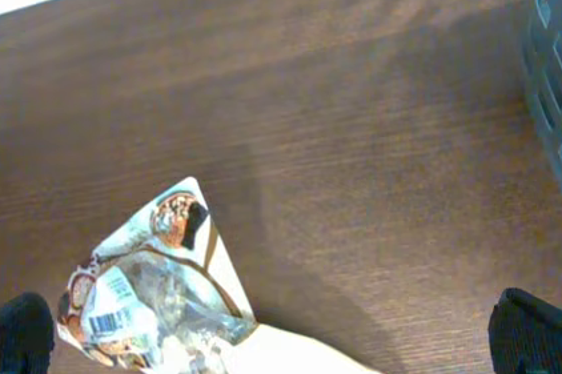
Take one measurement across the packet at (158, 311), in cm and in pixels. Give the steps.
Actual span ≈ 9.3 cm
Edges: (76, 347), (237, 278)
Apparent span = √((237 - 76)² + (347 - 278)²) = 175 px
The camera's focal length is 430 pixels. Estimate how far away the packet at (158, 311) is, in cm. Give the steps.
Depth = focal length × actual span / apparent span = 430 × 9.3 / 175 = 22.9 cm
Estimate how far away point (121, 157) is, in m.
0.351
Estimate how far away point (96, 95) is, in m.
0.385
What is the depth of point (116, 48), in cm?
40.1
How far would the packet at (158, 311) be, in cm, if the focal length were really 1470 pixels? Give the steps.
Depth = focal length × actual span / apparent span = 1470 × 9.3 / 175 = 78.1 cm
